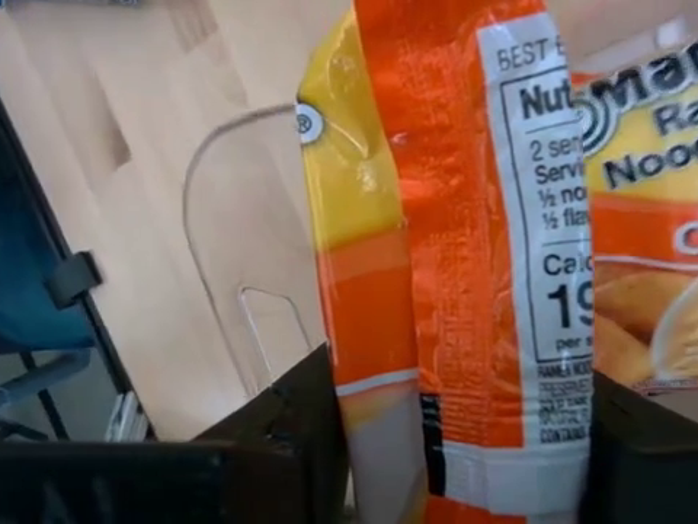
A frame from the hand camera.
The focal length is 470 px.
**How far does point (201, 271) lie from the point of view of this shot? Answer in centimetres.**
29.2 cm or so.

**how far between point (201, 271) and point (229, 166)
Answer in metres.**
About 0.068 m apart.

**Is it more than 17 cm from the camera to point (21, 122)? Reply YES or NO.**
YES

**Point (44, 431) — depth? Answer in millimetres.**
Point (44, 431) sits about 1971 mm away.

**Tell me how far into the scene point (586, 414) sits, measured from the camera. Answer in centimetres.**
That's 6.1 cm.

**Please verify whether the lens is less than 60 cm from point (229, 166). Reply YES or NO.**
YES

